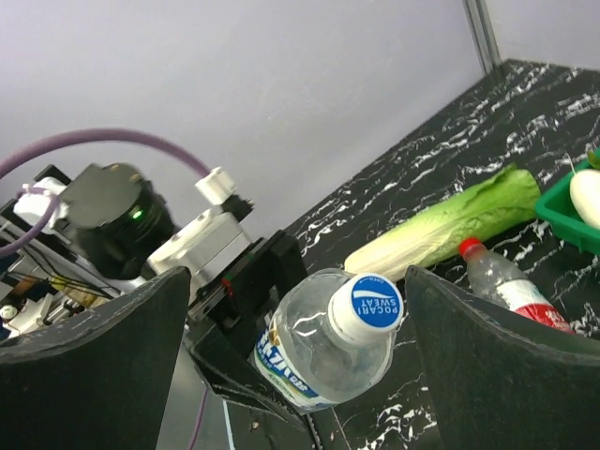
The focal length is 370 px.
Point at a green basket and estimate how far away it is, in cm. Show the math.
Position in the image: (555, 208)
Opposite edges: (552, 188), (581, 251)
Span in the image = √((581 − 552)² + (251 − 188)²) = 69 px
Physical span ≈ 8.5 cm
Depth = focal length × physical span ÷ span in the image = 370 × 8.5 ÷ 69 = 45.6 cm
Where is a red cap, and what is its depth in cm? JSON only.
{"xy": [470, 243], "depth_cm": 50.5}
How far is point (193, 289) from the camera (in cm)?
24.0
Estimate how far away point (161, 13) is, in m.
0.63
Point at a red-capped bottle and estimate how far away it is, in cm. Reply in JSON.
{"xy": [497, 280], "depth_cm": 43.2}
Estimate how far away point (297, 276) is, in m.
0.28
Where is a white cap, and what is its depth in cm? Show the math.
Position in the image: (366, 311)
Opposite edges: (334, 329), (396, 288)
Span in the image = √((396 − 334)² + (329 − 288)²) = 74 px
Physical span ≈ 3.5 cm
Depth = focal length × physical span ÷ span in the image = 370 × 3.5 ÷ 74 = 17.5 cm
